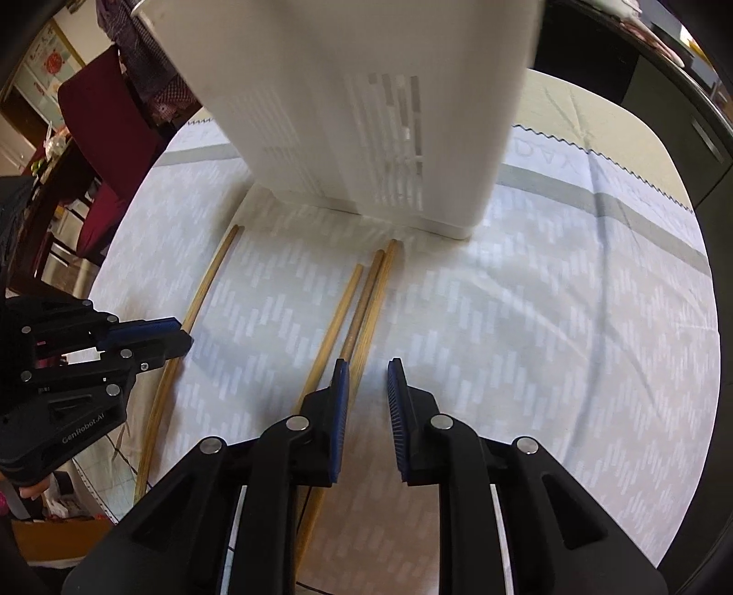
Does the photo show a single chopstick? Answer in JSON. Answer: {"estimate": true}
Give the pixel coordinates of a tall white slotted utensil holder. Answer in JSON. Answer: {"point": [366, 114]}
